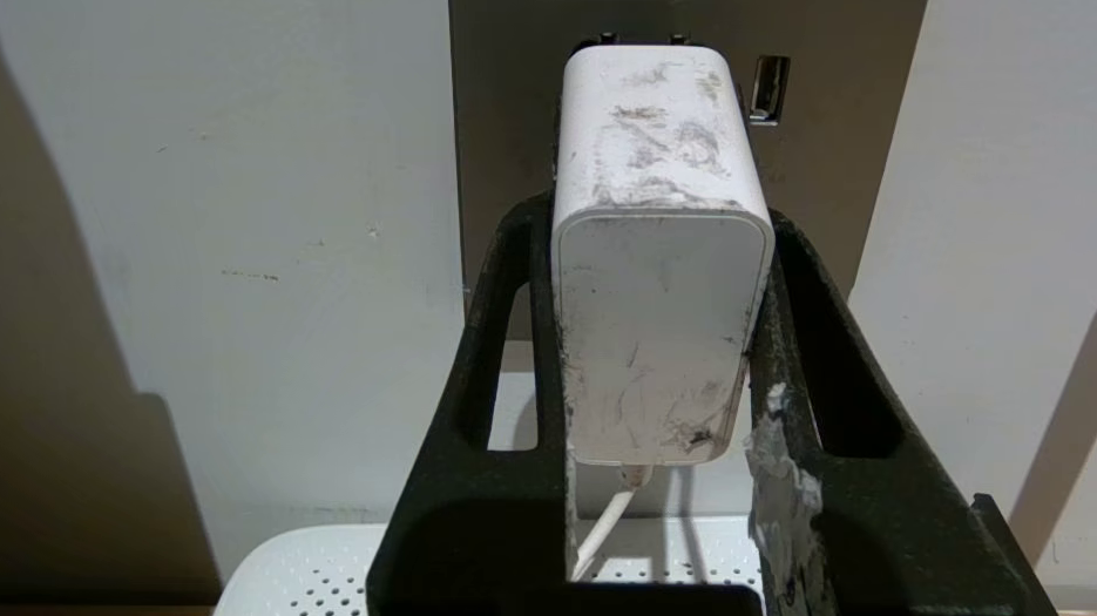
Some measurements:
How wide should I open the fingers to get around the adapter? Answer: 1.2 inches
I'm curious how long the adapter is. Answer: 2.8 inches
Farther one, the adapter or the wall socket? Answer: The wall socket
